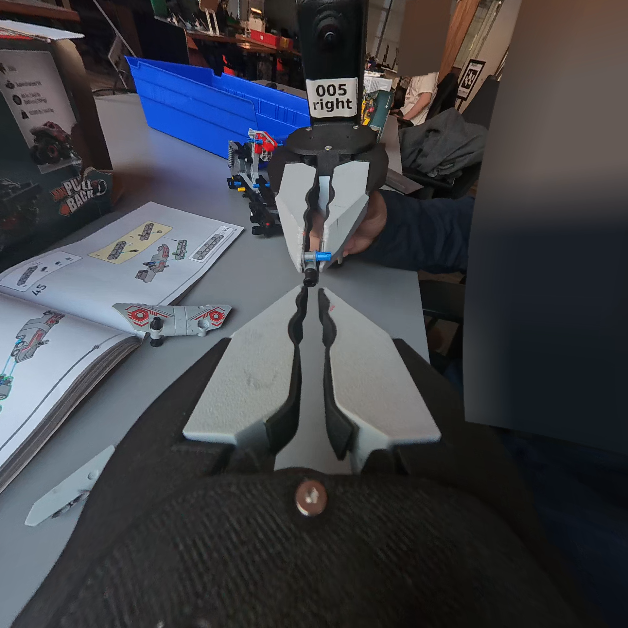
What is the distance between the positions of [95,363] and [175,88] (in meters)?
0.517

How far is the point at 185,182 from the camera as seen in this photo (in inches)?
15.72

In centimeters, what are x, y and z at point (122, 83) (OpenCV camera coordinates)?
(-197.2, -237.3, 271.3)

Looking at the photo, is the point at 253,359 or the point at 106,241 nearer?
the point at 253,359

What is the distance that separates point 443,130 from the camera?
90.3 cm

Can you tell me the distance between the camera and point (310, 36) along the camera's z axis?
0.173 metres

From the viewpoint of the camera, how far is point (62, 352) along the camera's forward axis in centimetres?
15.9

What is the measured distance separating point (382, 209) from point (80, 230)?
1.028 ft

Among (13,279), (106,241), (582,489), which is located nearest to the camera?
(582,489)

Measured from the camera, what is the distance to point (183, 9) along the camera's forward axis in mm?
2604

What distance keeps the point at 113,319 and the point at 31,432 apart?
89 millimetres

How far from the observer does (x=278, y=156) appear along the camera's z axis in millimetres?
211

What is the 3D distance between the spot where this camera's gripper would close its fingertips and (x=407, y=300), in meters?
0.188

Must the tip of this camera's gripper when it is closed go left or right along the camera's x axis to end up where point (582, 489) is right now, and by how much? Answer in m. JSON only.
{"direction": "right", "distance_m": 0.168}

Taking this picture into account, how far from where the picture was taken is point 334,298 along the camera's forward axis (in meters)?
0.120

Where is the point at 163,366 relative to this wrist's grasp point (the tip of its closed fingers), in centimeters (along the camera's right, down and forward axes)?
(-10.8, 5.3, 3.8)

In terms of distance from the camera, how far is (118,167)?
15.31 inches

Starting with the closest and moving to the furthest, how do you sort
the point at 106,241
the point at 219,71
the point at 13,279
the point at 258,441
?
the point at 258,441
the point at 13,279
the point at 106,241
the point at 219,71

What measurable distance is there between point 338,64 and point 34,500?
1.034ft

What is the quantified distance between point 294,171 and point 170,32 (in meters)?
3.345

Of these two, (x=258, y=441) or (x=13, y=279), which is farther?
(x=13, y=279)

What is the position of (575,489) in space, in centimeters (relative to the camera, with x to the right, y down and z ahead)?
(16.7, 11.2, 16.8)

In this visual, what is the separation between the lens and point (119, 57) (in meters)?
2.422

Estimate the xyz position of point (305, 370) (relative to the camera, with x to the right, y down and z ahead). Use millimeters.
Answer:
(-6, 45, 212)

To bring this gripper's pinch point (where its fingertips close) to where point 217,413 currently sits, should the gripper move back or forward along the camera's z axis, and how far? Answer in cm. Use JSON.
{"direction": "back", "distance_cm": 8.3}

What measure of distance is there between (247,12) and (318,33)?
6.764 m

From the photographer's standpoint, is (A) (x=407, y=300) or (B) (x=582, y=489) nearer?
(B) (x=582, y=489)
